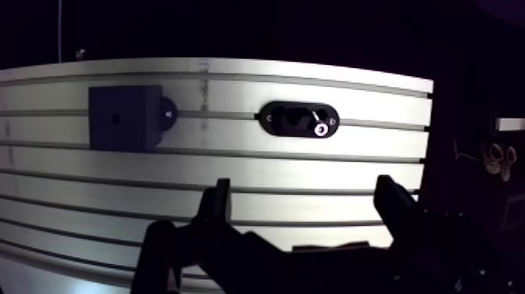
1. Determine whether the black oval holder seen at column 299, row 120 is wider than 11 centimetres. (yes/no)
no
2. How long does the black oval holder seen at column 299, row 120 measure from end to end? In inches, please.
approx. 4.3 inches
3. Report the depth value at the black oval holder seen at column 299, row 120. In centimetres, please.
approx. 35.4 centimetres
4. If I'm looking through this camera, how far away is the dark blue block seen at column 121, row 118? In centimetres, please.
approx. 31.3 centimetres
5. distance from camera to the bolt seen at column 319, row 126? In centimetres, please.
approx. 34.3 centimetres
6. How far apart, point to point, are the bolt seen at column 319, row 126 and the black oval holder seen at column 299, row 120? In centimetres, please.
approx. 2.6 centimetres
